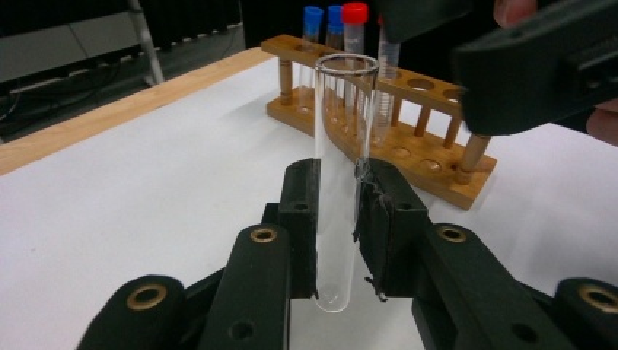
| spatial distance the wooden tube rack seen at column 408, row 146 to the spot at column 91, row 143 (m) | 0.33 |
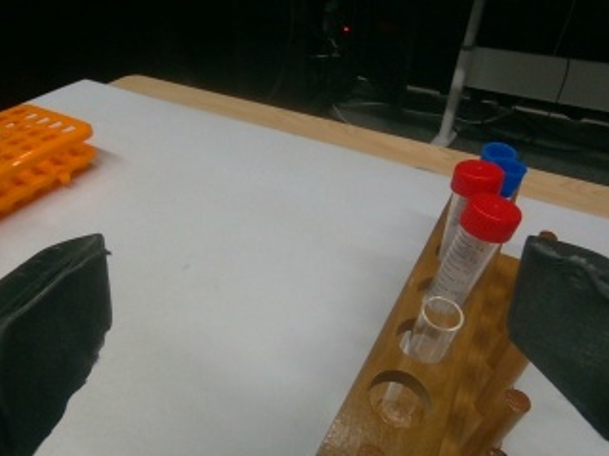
| spatial distance the spot at column 145, row 238 to the spot at column 476, row 67 (m) | 1.59 |
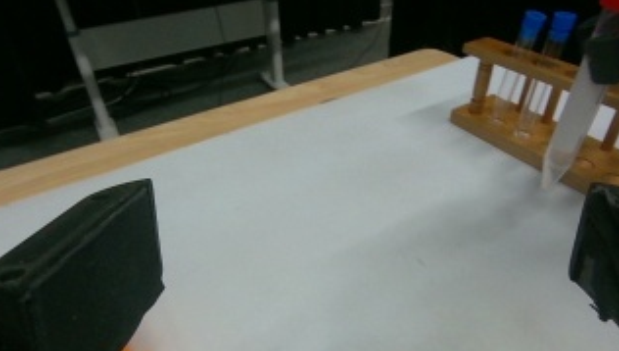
| spatial distance the spot at column 375, row 44 to the spot at column 328, row 44 (m) | 0.27 |
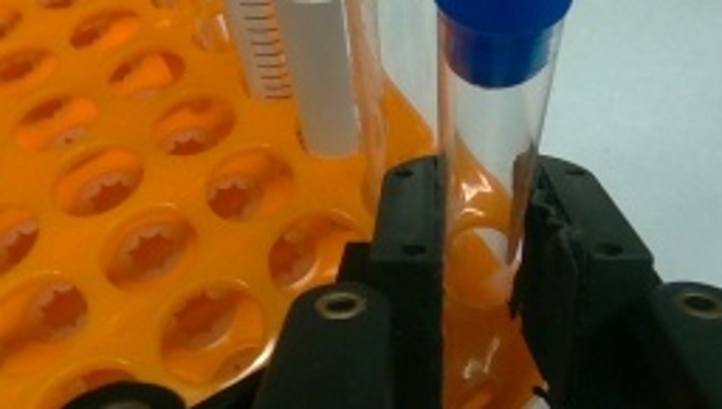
| spatial distance the spot at column 131, row 221 to the orange rack seen at column 40, row 221 (m) | 0.02 |
